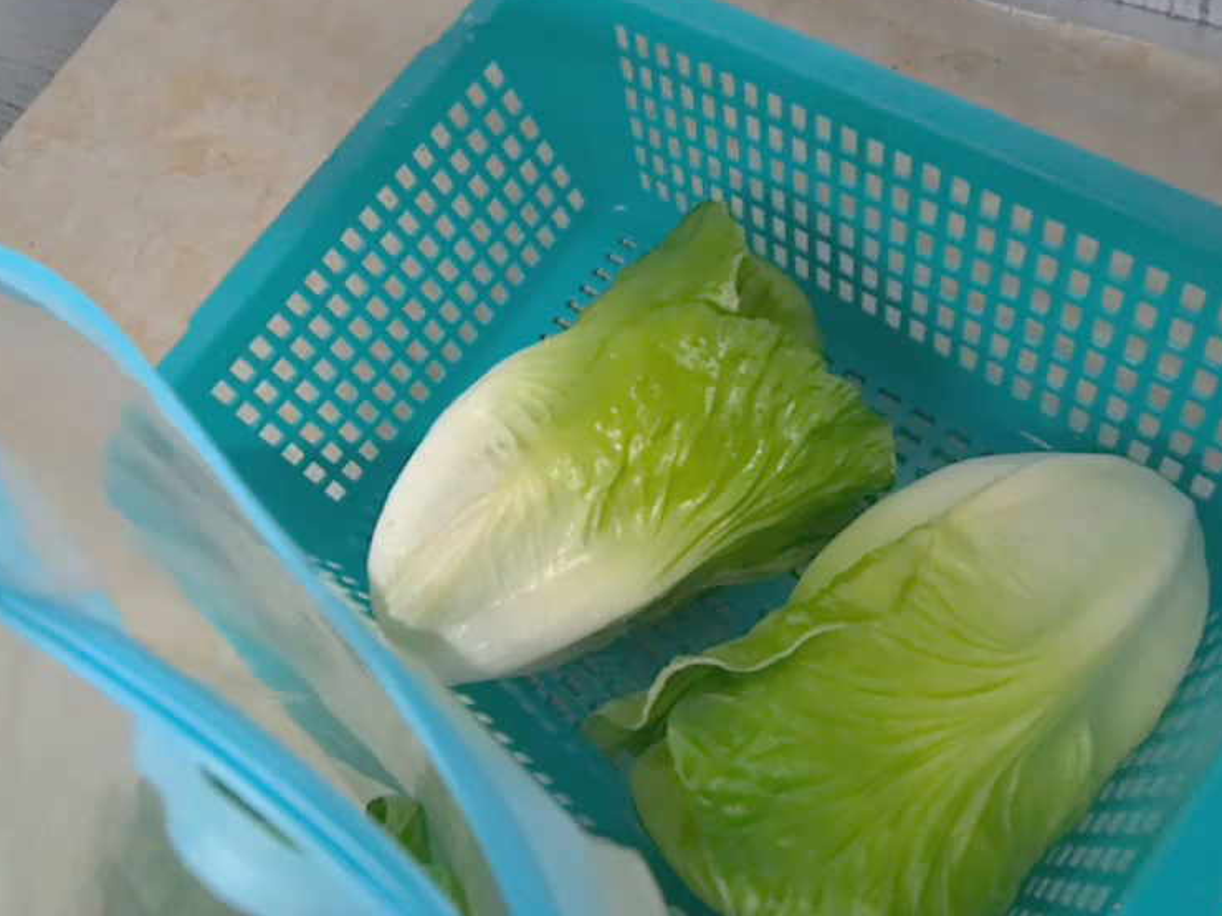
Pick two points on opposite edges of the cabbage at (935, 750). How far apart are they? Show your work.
Real size ≈ 14.7 cm
Edges: (722, 912), (1202, 549)
Size in pixels = √((1202 - 722)² + (912 - 549)²) = 602 px
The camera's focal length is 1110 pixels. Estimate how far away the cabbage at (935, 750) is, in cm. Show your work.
Distance = focal length × real size / size in pixels = 1110 × 14.7 / 602 = 27.1 cm
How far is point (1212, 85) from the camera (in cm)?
42.8
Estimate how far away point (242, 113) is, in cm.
60.9
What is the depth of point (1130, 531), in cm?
28.1
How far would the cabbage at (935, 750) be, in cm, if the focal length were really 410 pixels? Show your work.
Distance = focal length × real size / size in pixels = 410 × 14.7 / 602 = 10.0 cm
